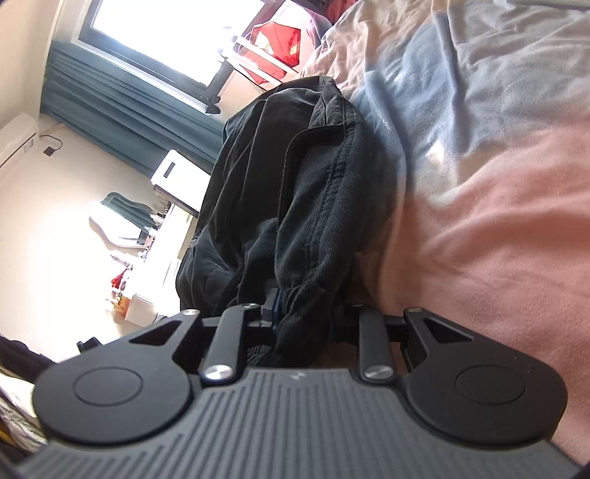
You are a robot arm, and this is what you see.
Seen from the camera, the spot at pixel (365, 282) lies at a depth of 0.17 m.
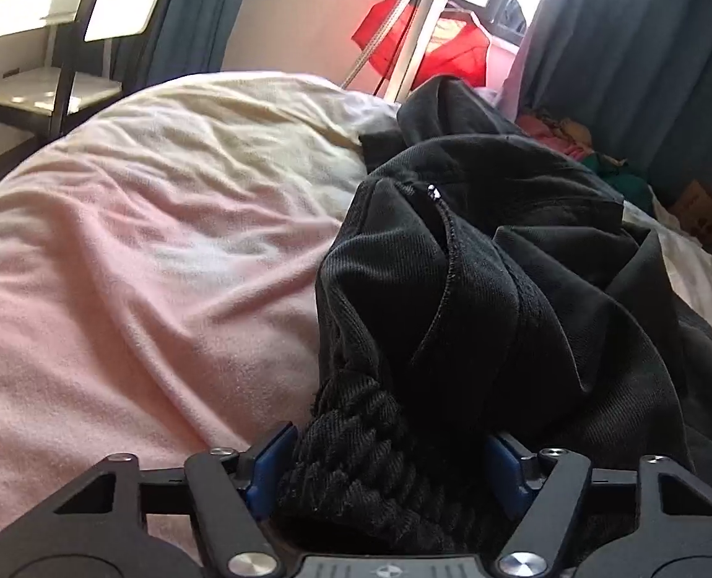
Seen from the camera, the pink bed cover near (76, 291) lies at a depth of 0.18 m.
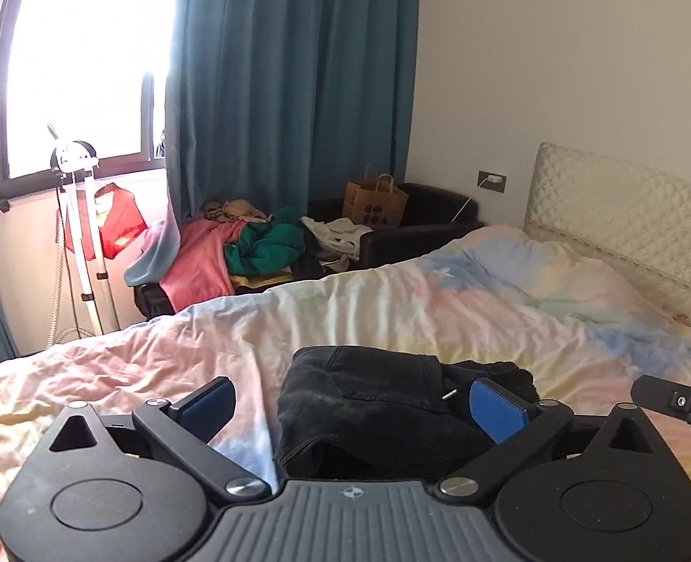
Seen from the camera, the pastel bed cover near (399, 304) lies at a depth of 0.86 m.
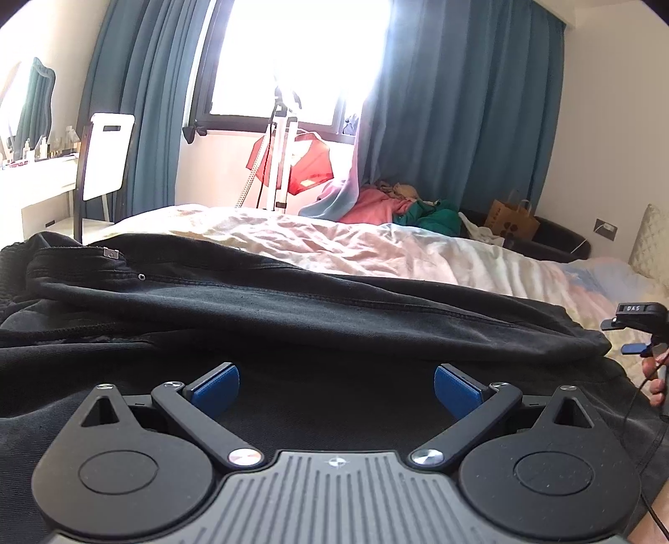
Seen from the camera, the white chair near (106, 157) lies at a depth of 0.95 m.
